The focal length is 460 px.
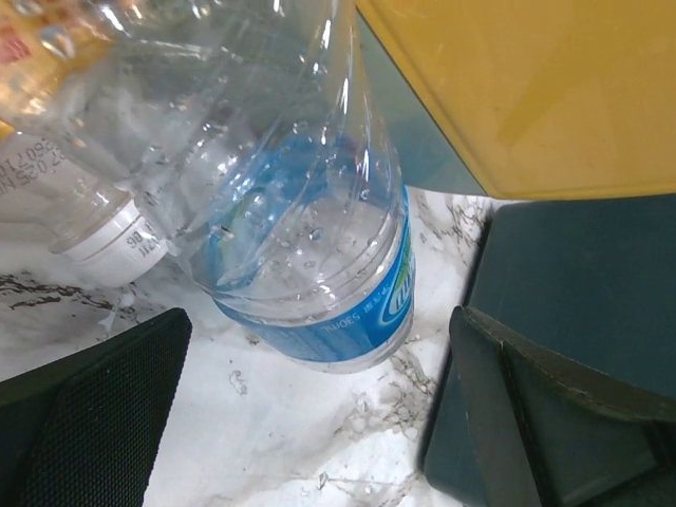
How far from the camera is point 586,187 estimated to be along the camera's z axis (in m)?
0.13

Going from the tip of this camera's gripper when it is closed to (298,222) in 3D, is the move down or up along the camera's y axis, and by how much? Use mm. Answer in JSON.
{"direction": "up", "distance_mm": 27}

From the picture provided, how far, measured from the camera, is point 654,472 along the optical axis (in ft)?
0.18

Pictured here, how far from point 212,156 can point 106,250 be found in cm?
4.5

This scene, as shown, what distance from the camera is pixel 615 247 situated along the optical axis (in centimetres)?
26.9

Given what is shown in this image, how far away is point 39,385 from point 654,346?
0.862 ft

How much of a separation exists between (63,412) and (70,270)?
0.08 m

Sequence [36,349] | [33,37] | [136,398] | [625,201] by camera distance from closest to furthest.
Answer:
[33,37] → [136,398] → [36,349] → [625,201]

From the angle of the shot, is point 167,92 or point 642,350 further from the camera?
point 642,350

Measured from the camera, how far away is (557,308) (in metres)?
0.28

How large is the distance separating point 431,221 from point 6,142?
0.25m

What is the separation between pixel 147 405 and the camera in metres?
0.12

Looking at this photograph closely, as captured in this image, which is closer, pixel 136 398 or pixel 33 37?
pixel 33 37

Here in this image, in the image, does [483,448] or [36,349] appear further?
[36,349]

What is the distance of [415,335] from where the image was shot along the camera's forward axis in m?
0.29

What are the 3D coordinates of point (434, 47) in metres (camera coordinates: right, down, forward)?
(0.022, -0.047, 0.103)

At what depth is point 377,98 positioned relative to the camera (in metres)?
0.12

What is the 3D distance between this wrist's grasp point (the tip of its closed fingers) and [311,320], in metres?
0.03

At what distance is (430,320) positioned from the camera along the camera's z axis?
0.30 m

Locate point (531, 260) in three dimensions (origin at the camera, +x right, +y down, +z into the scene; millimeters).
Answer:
(130, 5, 304)

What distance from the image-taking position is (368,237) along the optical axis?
0.375 feet

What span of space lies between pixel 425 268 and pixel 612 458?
0.23 m

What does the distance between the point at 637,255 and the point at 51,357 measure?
28.8 cm

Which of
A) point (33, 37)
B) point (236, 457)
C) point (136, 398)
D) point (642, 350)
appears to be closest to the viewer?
point (33, 37)

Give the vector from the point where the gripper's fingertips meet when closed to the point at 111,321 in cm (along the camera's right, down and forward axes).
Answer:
(-7.1, 0.3, 0.8)

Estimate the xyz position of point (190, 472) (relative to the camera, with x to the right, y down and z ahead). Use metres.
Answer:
(-0.058, 0.087, 0.179)

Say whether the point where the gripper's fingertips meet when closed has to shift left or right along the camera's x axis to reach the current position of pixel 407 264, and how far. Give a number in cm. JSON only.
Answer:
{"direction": "right", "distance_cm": 2.7}
